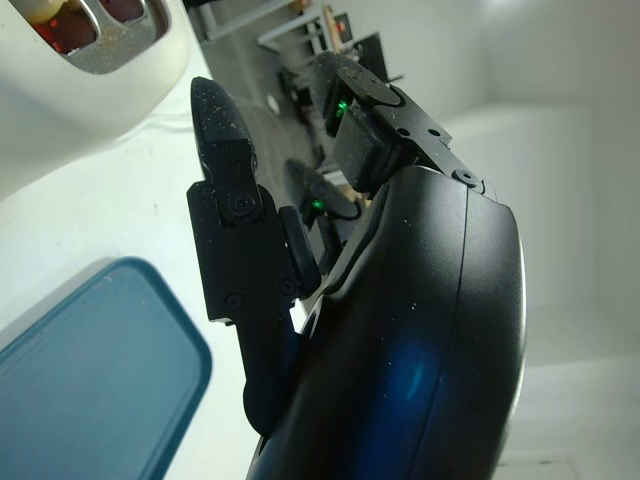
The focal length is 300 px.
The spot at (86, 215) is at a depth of 25 cm.
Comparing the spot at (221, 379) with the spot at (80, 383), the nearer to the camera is the spot at (80, 383).
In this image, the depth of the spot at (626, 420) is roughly 281 cm.
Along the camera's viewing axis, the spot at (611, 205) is 274 cm out.
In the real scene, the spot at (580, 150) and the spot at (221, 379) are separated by 380 cm, point to point.
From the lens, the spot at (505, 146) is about 312 cm away.
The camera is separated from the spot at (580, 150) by 283 cm.
